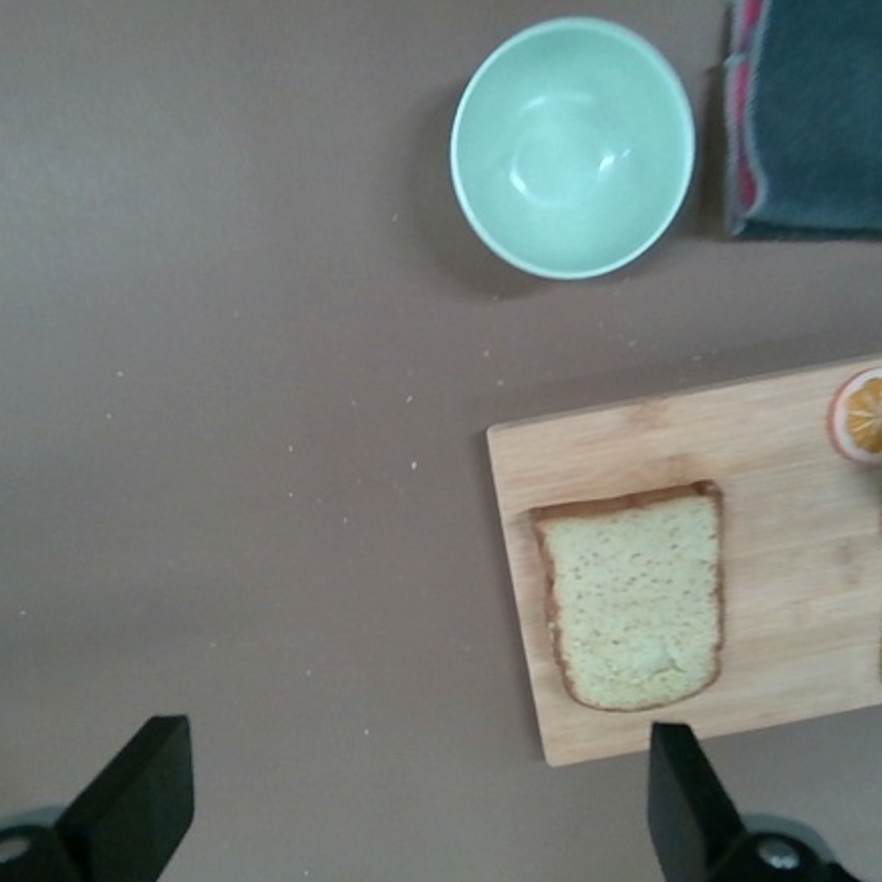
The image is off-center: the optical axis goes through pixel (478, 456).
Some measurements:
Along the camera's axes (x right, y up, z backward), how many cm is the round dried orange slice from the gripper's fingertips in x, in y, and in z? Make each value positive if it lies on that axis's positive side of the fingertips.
(24.9, 8.9, -29.6)
